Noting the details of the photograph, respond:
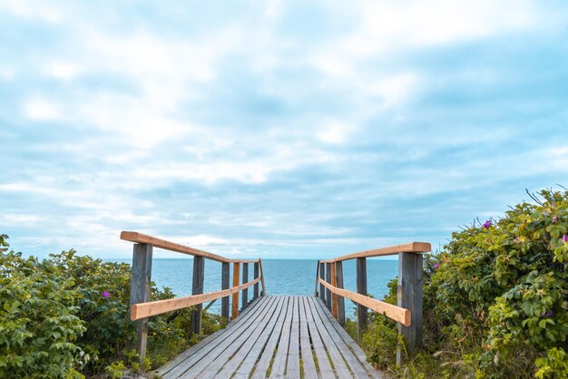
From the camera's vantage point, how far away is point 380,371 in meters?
3.99

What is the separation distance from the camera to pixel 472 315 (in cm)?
341

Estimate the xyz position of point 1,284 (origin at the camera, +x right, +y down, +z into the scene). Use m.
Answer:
(-2.07, 0.69, 2.99)

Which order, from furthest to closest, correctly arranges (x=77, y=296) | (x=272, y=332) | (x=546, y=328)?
(x=272, y=332) → (x=77, y=296) → (x=546, y=328)

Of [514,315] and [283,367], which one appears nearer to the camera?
[514,315]

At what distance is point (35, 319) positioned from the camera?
2.92 meters

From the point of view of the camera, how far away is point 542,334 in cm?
245

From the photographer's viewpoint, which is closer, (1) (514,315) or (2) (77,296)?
(1) (514,315)

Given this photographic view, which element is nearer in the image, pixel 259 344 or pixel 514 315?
pixel 514 315

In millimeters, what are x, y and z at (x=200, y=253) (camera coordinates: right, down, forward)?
(-1132, 872, 5566)

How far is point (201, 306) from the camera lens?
5996mm

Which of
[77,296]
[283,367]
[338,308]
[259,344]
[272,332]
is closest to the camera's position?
[77,296]

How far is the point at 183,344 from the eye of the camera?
5.14 m

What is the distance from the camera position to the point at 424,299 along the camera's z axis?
4.34m

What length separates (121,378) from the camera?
3498 mm

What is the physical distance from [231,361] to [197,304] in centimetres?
126

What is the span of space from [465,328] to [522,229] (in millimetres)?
1068

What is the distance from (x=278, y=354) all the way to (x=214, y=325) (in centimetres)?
215

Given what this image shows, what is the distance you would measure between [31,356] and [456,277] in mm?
3143

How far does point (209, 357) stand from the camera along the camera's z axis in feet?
15.1

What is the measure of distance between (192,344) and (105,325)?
75.1 inches

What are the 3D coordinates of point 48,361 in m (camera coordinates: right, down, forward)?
(-1.57, 1.15, 2.73)

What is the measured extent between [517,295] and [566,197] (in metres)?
1.15
